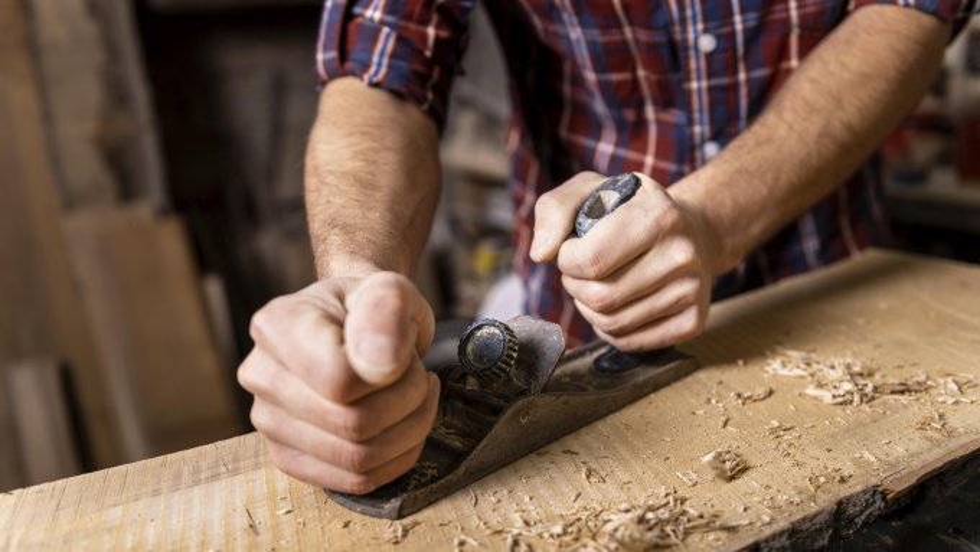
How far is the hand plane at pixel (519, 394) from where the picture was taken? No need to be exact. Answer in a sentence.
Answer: From where the picture was taken, the hand plane at pixel (519, 394) is about 62 cm away.
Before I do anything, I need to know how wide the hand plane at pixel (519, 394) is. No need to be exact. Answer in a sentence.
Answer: The true width of the hand plane at pixel (519, 394) is 7 cm.
